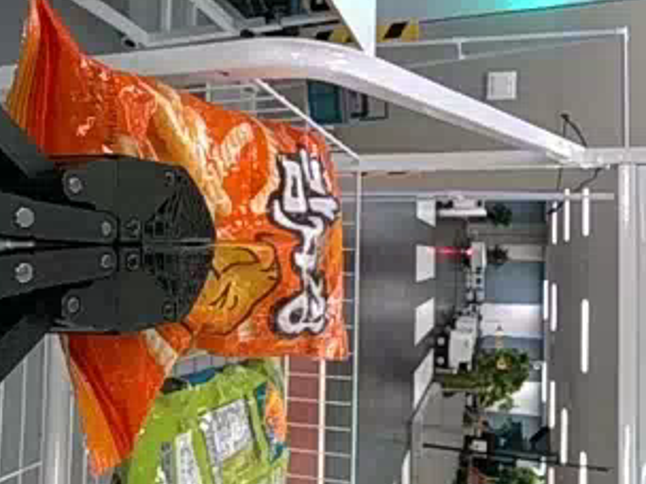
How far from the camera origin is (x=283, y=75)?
0.241 meters

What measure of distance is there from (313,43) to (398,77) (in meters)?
0.053

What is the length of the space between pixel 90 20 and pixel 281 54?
4.877ft

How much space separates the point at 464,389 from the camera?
792.3 centimetres

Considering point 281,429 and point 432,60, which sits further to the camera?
point 432,60

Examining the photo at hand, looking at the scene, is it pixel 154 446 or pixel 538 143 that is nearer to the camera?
pixel 154 446

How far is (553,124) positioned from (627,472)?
179.5cm

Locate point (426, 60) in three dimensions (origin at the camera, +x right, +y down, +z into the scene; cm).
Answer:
(48.0, -84.3, 209.6)

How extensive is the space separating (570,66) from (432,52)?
605mm

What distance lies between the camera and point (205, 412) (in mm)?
333

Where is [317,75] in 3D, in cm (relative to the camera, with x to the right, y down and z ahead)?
(-0.2, -8.6, 24.0)

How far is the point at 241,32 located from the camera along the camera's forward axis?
142.2cm

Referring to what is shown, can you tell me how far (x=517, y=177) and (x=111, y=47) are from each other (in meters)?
1.770

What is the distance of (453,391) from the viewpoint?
7973 millimetres

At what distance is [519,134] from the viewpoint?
1.085ft

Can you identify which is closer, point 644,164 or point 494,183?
point 644,164

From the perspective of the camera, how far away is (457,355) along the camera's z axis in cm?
834.5

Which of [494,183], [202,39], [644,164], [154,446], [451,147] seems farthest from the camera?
[494,183]

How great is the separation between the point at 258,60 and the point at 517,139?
20.5 centimetres

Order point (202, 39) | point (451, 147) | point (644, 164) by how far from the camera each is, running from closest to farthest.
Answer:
point (644, 164)
point (202, 39)
point (451, 147)

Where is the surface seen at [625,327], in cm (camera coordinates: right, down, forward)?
(26.9, 7.7, 38.2)

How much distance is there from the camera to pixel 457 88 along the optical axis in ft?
6.655

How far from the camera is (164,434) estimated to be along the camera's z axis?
0.299m
